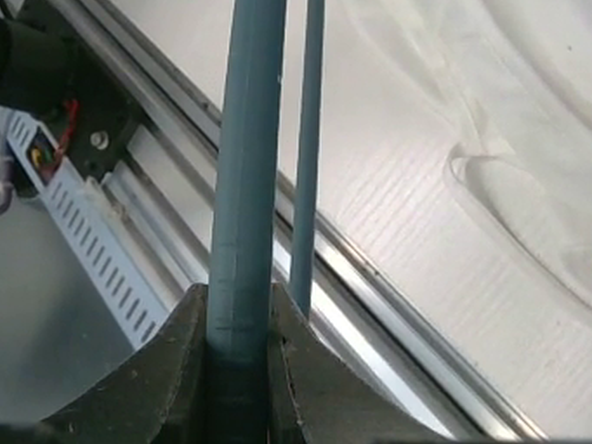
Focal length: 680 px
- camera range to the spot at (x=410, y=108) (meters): 0.340
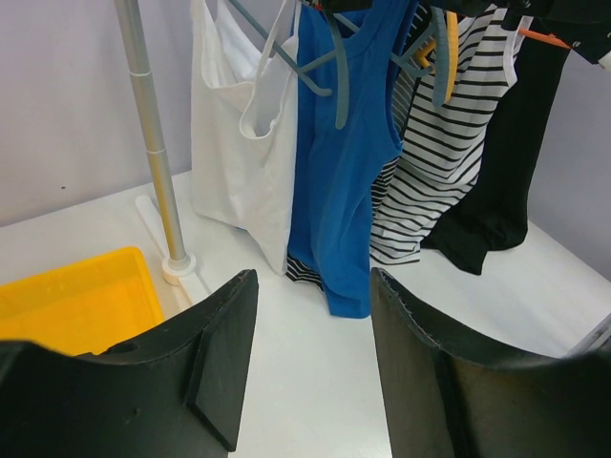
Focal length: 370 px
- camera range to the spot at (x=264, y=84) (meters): 0.443
